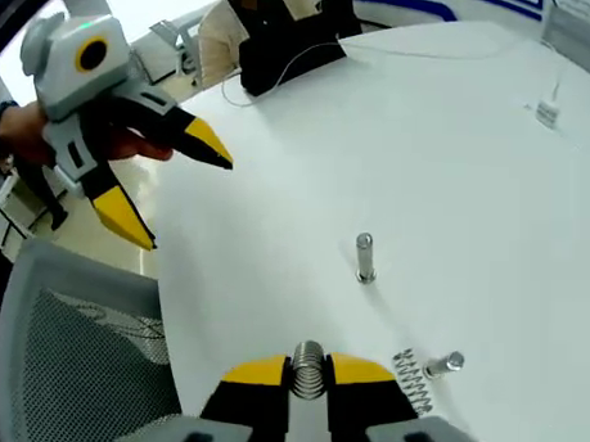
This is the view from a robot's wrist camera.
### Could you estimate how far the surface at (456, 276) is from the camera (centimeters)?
19.6 cm

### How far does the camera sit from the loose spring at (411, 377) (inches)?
6.4 in

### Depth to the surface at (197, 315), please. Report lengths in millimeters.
238 mm

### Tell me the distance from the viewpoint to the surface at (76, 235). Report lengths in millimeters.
1787 mm

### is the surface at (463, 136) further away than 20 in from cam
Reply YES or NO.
NO

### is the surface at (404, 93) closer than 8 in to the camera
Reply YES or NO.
NO

